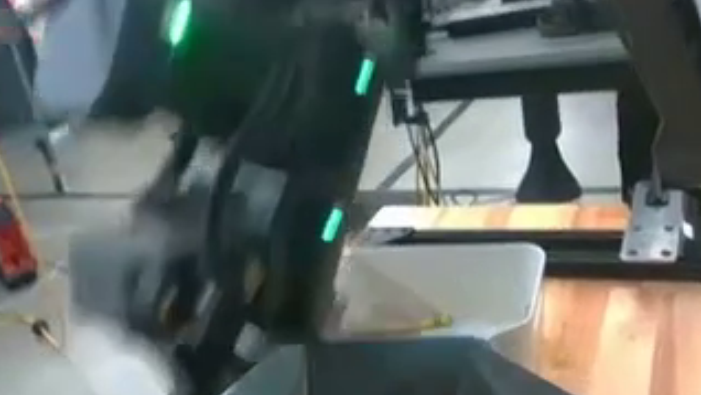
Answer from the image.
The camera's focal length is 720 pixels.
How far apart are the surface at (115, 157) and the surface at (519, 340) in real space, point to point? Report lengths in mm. 4602
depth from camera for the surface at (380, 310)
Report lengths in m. 0.701
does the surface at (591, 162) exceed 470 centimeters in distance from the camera No.
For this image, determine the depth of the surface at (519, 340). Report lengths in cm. 52.9
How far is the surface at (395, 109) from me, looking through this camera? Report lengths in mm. 1194
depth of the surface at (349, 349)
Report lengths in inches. 21.6
